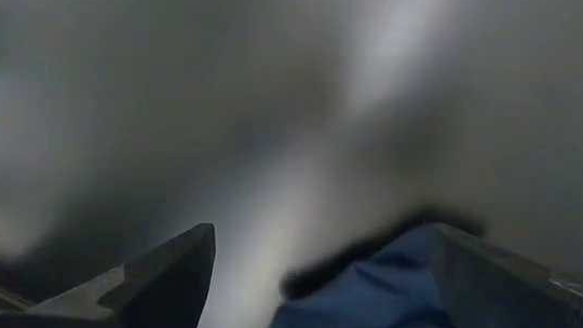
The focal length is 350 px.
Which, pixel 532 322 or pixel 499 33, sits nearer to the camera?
pixel 532 322

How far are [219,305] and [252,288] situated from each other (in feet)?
0.08

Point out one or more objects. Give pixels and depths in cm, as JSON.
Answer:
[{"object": "navy towel", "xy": [373, 301], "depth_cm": 16.7}]

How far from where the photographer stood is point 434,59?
15.9 centimetres

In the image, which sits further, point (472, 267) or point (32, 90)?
point (32, 90)

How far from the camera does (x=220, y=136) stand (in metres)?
0.18

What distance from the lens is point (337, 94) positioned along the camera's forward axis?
0.545ft

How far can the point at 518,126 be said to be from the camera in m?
0.16

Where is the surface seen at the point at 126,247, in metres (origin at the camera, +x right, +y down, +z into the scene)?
(-0.094, 0.048, 0.197)

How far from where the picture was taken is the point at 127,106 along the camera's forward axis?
176 millimetres

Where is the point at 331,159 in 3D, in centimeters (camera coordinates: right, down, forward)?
(2.0, -0.2, 17.5)

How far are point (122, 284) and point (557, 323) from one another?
0.08 meters

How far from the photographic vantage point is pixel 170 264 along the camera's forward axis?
0.244 ft

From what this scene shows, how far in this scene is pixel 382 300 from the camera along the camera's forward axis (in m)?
0.17

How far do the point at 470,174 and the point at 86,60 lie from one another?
196 millimetres

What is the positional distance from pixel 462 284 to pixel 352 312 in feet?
0.31

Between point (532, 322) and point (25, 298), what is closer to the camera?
point (532, 322)

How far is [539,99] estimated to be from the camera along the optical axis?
0.524ft
